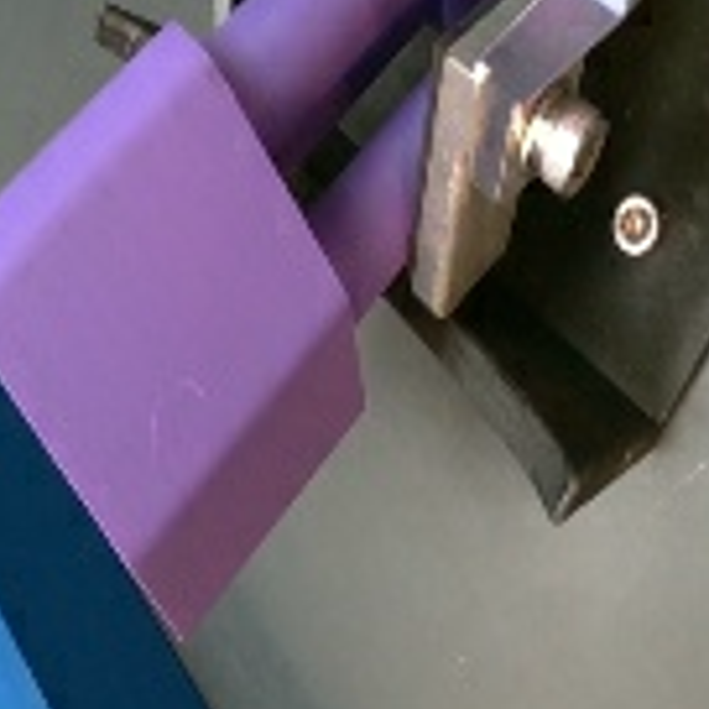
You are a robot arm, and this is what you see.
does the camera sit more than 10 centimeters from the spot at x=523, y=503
Yes.
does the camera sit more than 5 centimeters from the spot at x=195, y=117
Yes.
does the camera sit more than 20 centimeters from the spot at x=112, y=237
No.
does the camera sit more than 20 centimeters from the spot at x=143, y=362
No.
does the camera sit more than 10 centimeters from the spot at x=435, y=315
Yes.
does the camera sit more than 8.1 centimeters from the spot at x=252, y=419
Yes.
